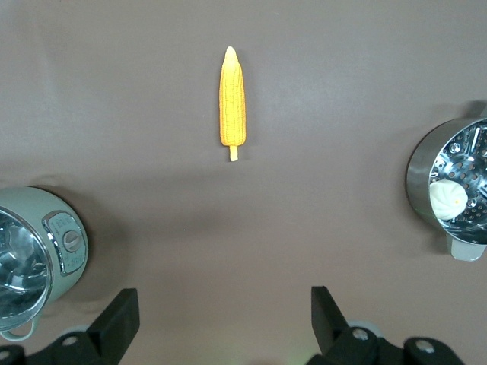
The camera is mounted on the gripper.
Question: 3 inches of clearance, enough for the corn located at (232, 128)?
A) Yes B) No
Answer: A)

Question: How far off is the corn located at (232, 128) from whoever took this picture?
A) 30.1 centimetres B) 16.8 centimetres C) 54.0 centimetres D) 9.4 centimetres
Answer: C)

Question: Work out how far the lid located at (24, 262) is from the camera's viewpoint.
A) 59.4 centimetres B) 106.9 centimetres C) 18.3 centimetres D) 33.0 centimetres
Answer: A)

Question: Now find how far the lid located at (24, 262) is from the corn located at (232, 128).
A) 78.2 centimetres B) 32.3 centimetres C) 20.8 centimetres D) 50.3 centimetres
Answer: D)

